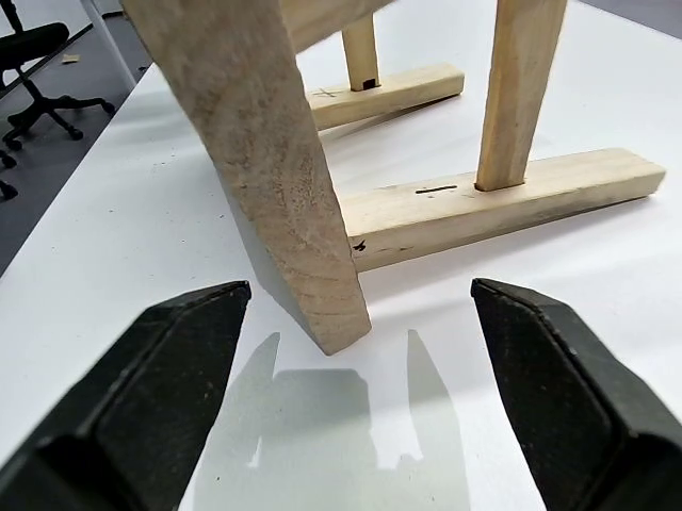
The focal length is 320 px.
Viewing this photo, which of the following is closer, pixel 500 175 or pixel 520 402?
pixel 520 402

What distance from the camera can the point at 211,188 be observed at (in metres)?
0.253

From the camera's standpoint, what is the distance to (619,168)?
19.1 centimetres

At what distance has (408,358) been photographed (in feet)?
0.485

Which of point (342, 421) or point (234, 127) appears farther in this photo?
point (342, 421)

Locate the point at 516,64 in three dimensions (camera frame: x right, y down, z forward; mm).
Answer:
(66, -84, 132)

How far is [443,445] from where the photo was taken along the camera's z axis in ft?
0.407

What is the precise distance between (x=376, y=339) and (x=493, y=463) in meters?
0.066

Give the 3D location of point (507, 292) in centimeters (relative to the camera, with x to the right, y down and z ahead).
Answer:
(3.9, 0.6, 8.4)

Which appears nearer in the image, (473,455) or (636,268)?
(473,455)

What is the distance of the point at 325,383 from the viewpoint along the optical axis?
0.470ft

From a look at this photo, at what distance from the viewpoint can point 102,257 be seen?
212 mm

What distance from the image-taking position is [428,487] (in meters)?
0.116

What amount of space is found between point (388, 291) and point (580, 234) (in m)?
0.116

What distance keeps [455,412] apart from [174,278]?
0.555ft

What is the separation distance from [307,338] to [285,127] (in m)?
0.107

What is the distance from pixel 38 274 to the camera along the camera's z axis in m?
0.207

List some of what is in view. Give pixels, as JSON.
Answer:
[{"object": "black office chair", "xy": [34, 43]}]
